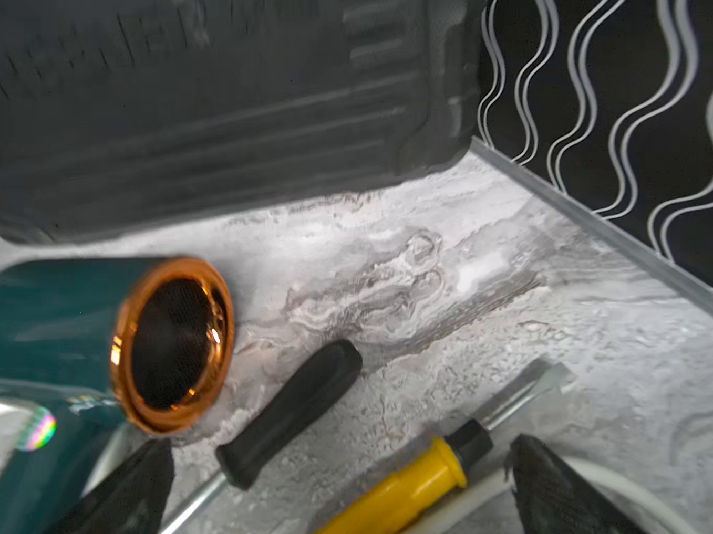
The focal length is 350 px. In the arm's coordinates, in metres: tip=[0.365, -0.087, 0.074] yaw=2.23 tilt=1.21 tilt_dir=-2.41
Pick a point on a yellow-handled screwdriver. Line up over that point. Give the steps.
Yellow-handled screwdriver: at (391, 501)
Spot straight below the gripper: (384, 503)
Gap right in the picture ≈ 0.002 m
Gap up in the picture ≈ 0.001 m
Picture right, in the arm's axes = (cos(yaw), sin(yaw)) = (cos(2.23), sin(2.23)) = (-0.612, 0.790)
Picture up, in the arm's axes = (-sin(yaw), cos(yaw)) = (-0.790, -0.612)
Move = gap right · picture right + gap up · picture up = 0.002 · (-0.612, 0.790) + 0.001 · (-0.790, -0.612) = (-0.002, 0.001) m
New position = tip + move = (0.365, -0.087) + (-0.002, 0.001) = (0.363, -0.086) m
Length of the move = √((-0.002)² + 0.001²) = 0.002 m
Lined up already (within 0.02 m)? 0.002 < 0.02, so yes
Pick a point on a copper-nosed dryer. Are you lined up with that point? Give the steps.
Copper-nosed dryer: at (47, 322)
Spot straight below the gripper: (384, 503)
Gap right in the picture ≈ -0.129 m
Gap up in the picture ≈ 0.052 m
Picture right, in the arm's axes = (cos(yaw), sin(yaw)) = (cos(2.23), sin(2.23)) = (-0.612, 0.790)
Picture up, in the arm's axes = (-sin(yaw), cos(yaw)) = (-0.790, -0.612)
Move = gap right · picture right + gap up · picture up = -0.129 · (-0.612, 0.790) + 0.052 · (-0.790, -0.612) = (0.038, -0.134) m
New position = tip + move = (0.365, -0.087) + (0.038, -0.134) = (0.403, -0.221) m
Length of the move = √(0.038² + (-0.134)²) = 0.139 m
Lined up (within 0.02 m)? 0.139 ≥ 0.02, so no
